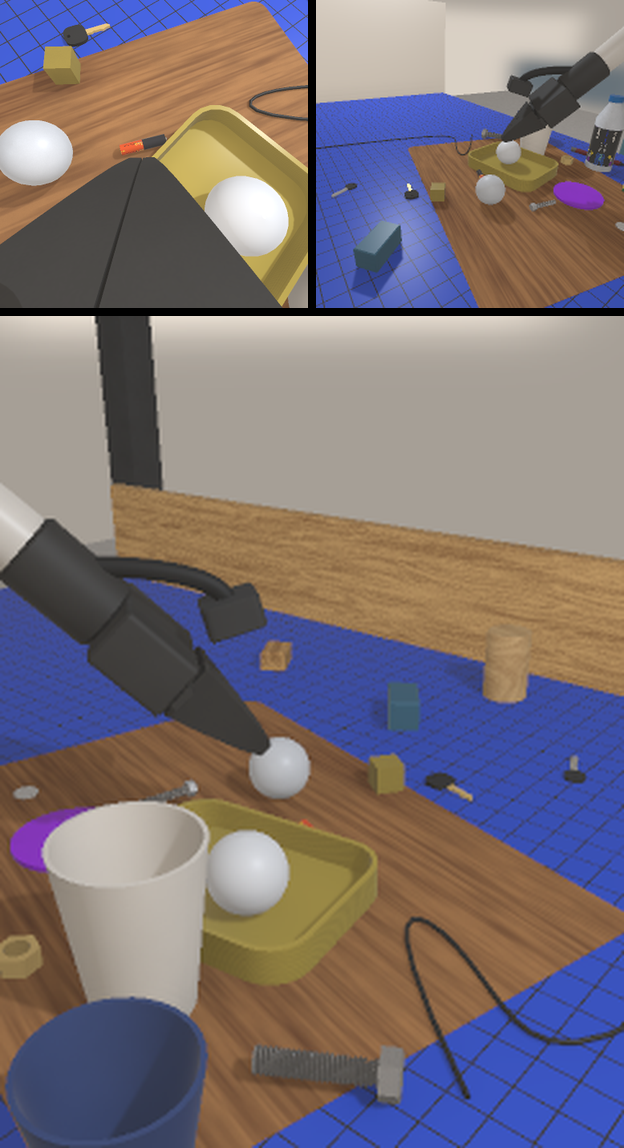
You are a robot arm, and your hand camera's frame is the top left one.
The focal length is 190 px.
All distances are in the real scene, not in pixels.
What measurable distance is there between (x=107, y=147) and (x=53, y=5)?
0.627ft

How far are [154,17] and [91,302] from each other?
274 millimetres

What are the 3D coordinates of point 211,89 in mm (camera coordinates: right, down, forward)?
(64, -70, 205)

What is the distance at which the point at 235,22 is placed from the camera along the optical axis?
229 millimetres

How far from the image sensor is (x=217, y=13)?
0.232 meters

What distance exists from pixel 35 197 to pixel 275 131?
0.795 feet

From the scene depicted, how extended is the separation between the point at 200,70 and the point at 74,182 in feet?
0.579

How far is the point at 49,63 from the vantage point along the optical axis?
18.2cm

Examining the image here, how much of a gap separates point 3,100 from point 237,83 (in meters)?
0.247

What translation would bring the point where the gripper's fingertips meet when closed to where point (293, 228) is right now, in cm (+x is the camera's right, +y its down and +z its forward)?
(13.1, 6.1, 7.4)

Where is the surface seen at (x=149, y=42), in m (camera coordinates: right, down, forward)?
(-0.005, -0.128, 0.219)

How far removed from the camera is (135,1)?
235 millimetres

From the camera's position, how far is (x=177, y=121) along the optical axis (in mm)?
196

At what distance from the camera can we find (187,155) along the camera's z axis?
0.183 m

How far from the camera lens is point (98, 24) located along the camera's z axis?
0.740 ft

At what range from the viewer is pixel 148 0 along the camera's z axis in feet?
0.774

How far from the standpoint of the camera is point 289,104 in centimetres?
20.2

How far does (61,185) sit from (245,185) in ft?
0.511

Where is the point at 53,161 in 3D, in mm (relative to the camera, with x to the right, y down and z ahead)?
(-74, 6, 144)
